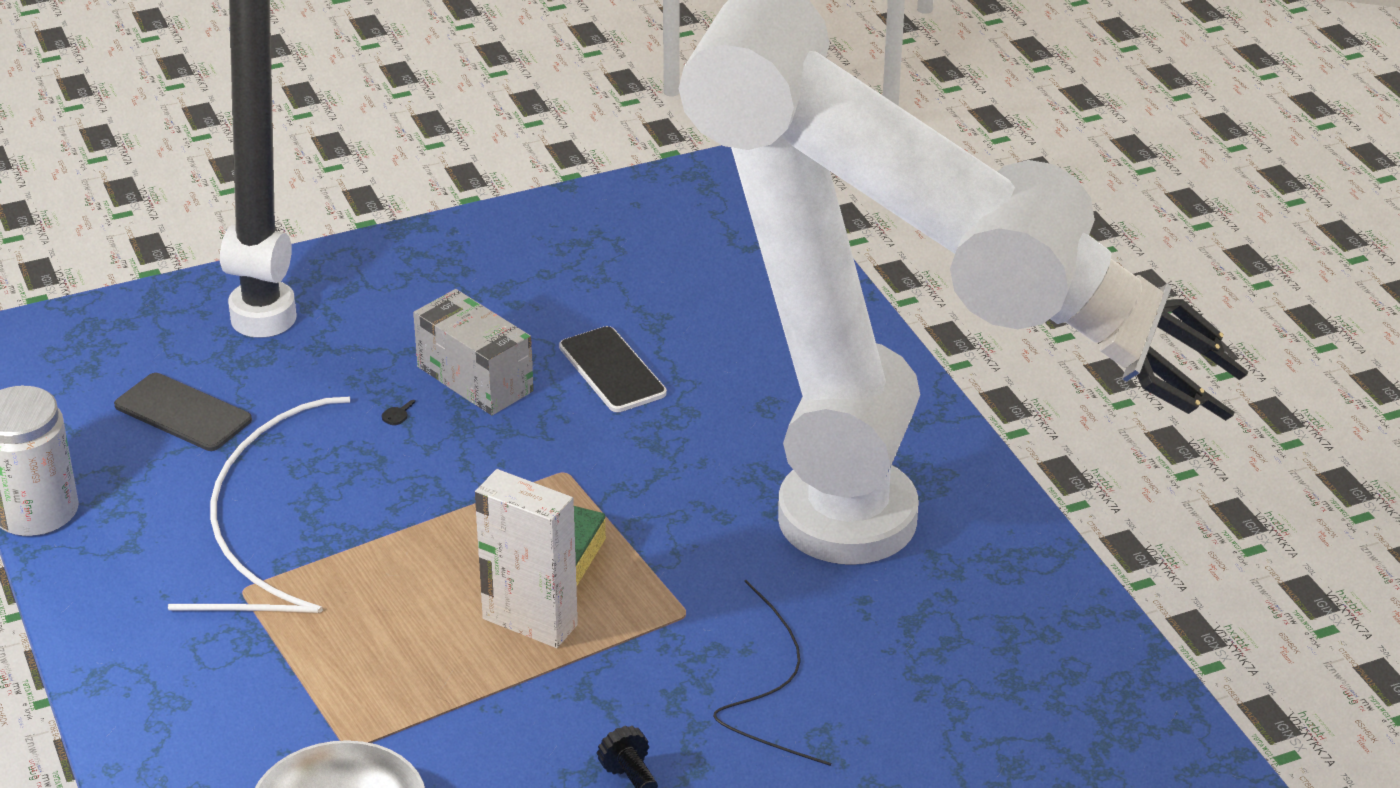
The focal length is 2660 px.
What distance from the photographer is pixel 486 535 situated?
255.5 cm

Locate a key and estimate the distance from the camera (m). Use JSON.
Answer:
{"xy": [396, 414], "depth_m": 2.885}

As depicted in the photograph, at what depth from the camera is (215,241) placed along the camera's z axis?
165.96 inches

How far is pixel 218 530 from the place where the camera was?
2.725 m

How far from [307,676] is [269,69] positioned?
2.272ft

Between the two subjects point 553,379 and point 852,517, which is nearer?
point 852,517

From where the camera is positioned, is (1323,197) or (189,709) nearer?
(189,709)

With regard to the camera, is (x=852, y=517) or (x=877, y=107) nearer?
(x=877, y=107)

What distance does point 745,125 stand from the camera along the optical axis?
7.965 feet

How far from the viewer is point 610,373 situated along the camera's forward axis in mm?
2936

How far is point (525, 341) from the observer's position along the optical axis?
113.13 inches

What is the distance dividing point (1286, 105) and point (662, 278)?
72.00 inches

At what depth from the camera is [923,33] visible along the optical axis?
473.6 centimetres

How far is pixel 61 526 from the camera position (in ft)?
8.986

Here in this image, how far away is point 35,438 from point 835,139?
868mm

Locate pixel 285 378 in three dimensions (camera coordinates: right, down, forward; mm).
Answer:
(-458, -17, 2940)

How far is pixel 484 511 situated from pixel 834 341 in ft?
1.230

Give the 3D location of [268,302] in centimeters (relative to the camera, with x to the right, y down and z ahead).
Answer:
(-48.5, -10.3, 298.7)
